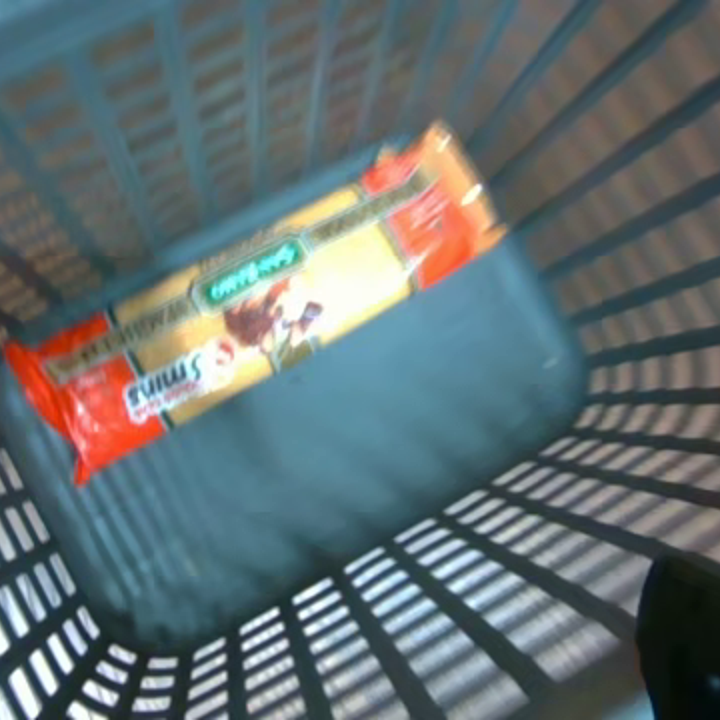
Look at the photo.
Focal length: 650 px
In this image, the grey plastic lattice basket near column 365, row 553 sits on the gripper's right.
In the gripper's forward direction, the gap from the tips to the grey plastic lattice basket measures twenty-five centimetres.
